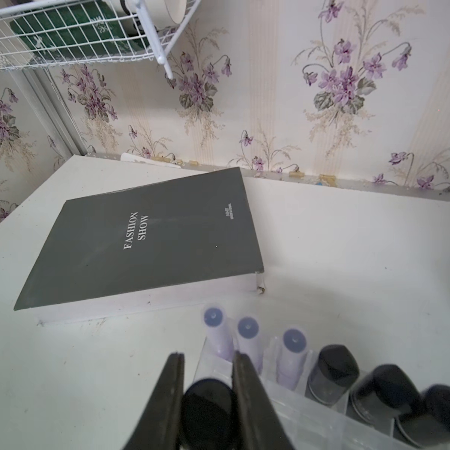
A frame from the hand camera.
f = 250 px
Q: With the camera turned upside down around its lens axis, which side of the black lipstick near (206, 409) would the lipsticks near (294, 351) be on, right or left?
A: left
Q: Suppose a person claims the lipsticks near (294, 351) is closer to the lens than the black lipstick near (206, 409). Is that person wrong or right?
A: wrong
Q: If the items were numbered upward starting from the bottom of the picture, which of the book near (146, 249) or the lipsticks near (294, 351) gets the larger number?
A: the book
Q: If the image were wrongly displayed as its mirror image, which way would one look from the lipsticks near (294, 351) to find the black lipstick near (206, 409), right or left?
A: right
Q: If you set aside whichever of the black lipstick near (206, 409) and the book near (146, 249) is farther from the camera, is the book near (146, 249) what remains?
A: no
